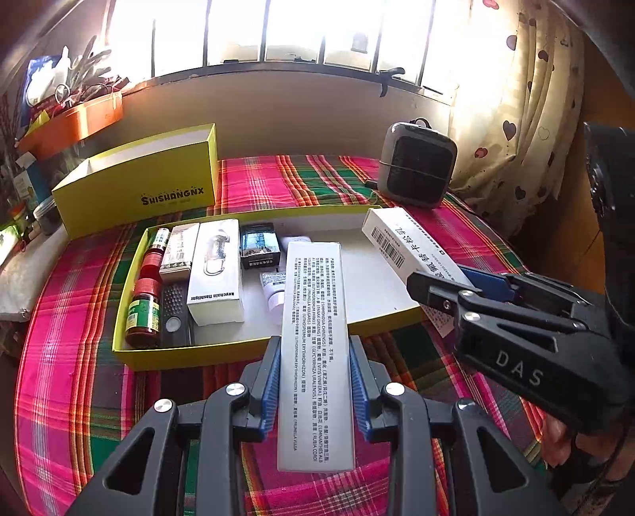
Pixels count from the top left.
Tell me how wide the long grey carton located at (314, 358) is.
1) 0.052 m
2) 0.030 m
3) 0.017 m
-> 2
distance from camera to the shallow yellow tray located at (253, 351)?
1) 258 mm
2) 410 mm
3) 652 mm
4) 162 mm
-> 4
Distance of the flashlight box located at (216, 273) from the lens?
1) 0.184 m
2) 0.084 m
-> 1
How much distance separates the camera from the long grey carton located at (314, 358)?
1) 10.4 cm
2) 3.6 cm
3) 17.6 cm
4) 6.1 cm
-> 1
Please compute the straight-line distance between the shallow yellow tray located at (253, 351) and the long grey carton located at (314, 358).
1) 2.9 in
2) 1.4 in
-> 1
